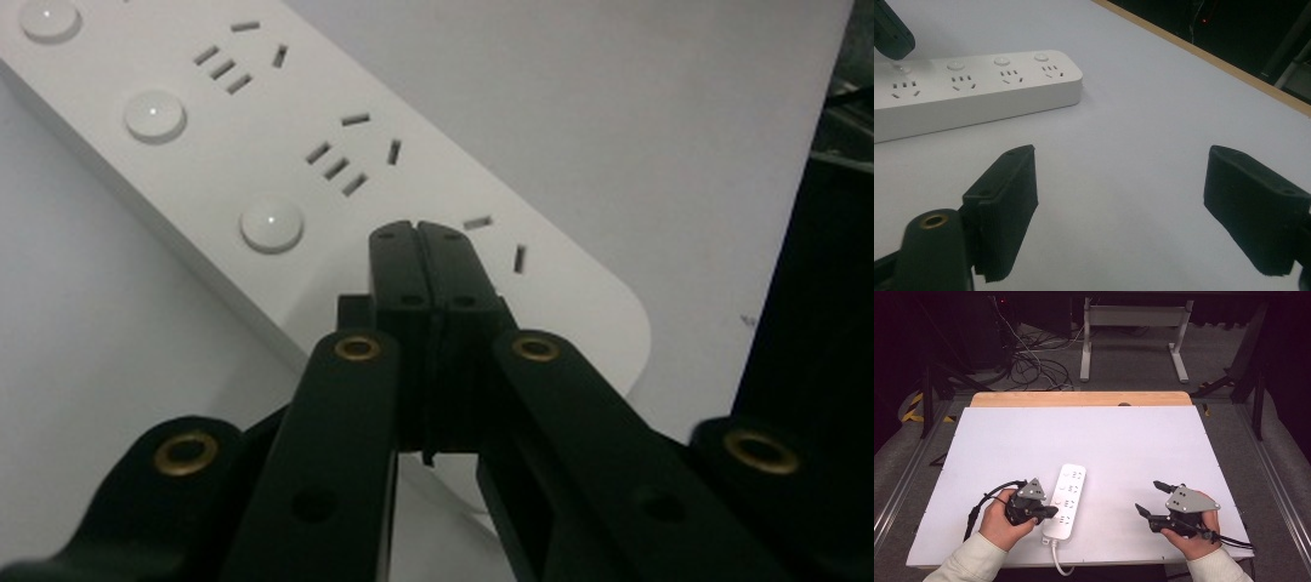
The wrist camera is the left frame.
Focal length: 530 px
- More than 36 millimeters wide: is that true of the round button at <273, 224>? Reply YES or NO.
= NO
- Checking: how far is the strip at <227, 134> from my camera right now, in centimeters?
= 13.6
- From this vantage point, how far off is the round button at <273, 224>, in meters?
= 0.128
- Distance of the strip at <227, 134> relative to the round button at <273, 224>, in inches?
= 1.1
